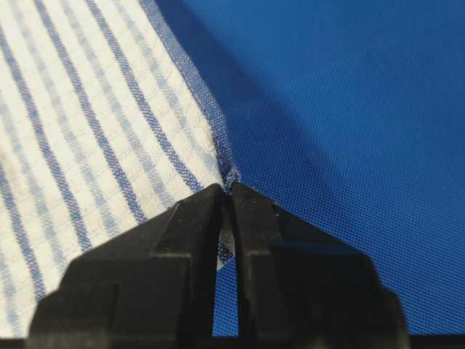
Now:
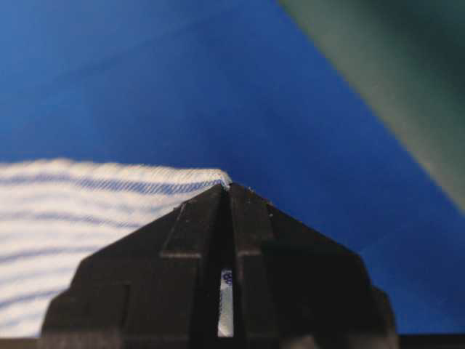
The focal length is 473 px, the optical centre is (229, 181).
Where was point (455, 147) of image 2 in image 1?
out of view
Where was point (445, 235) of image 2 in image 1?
out of view
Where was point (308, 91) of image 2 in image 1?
out of view
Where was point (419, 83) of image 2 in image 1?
out of view
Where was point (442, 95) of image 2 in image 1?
out of view
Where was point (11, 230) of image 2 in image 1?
out of view
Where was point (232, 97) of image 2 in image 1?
out of view
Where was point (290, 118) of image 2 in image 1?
out of view
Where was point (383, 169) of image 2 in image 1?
out of view
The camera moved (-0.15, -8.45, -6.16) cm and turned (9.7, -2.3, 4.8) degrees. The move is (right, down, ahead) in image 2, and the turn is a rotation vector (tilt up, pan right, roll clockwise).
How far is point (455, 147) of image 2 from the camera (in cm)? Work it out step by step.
In image 1: out of view, so can't triangulate
Depth by eye ≈ 35.0 cm
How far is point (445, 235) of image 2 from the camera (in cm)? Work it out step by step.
In image 1: out of view, so can't triangulate
Depth by eye ≈ 32.7 cm
